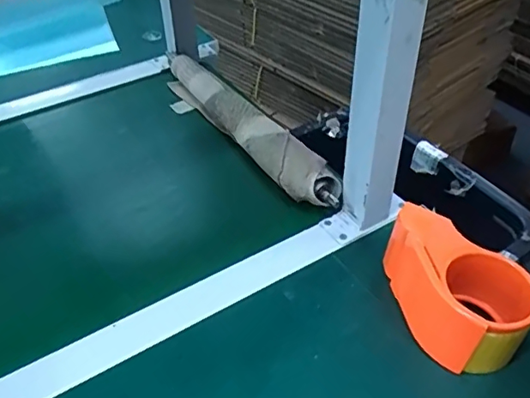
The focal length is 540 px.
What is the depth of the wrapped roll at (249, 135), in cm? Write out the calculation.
Edge pixels: (170, 69), (340, 204)
Actual span ≈ 27.7 cm
Span in pixels = √((340 - 170)² + (204 - 69)²) = 217 px
Distance from the camera = focal length · actual span / span in pixels = 540 · 27.7 / 217 = 68.9 cm
